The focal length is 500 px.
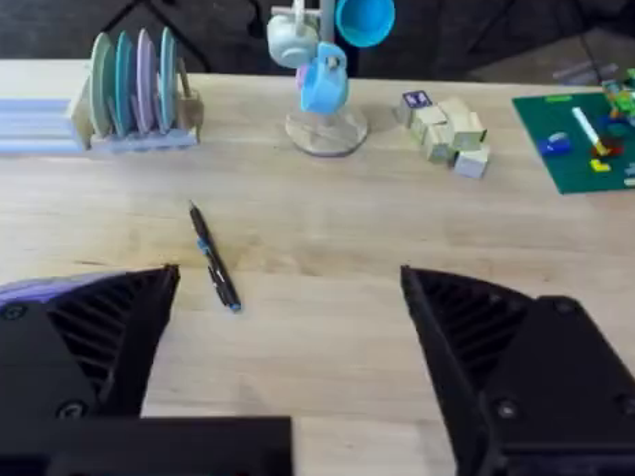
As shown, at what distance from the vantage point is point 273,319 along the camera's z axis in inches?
18.59

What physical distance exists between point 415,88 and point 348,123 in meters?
0.123

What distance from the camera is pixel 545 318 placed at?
13.6 cm

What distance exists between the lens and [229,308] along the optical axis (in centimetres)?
47.7

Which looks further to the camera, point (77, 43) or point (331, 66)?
point (77, 43)

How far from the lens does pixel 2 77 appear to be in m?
0.588

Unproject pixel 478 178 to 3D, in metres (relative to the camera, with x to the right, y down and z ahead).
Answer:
(0.182, -0.068, 0.582)

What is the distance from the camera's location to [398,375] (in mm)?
447

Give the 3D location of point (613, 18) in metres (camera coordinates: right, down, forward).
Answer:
(1.262, -0.942, 2.211)

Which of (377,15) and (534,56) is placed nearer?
(377,15)

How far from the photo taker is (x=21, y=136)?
0.585 m

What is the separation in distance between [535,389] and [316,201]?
0.452m

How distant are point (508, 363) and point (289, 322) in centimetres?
36.2

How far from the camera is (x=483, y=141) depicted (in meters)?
0.618

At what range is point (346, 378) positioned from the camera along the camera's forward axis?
0.443m

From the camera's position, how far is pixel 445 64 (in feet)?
6.919

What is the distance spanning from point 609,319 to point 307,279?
28.4 centimetres

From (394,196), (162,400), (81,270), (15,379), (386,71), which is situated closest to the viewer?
(15,379)

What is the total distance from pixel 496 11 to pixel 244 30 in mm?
1168

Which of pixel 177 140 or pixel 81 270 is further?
pixel 177 140

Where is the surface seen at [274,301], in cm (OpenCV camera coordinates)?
(-4.2, 6.2, 48.4)

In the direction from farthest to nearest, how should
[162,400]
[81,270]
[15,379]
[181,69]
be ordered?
[181,69], [81,270], [162,400], [15,379]

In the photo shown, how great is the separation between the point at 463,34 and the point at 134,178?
2053 millimetres
